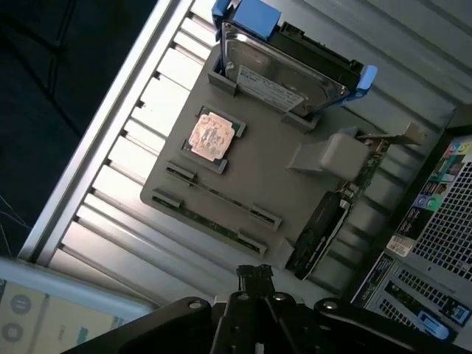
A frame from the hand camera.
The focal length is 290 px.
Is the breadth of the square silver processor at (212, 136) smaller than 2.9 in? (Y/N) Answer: Y
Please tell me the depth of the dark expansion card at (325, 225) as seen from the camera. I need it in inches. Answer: 11.1 in
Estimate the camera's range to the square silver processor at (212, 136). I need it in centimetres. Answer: 32.9 cm
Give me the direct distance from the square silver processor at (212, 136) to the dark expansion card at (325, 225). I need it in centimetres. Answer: 15.5 cm
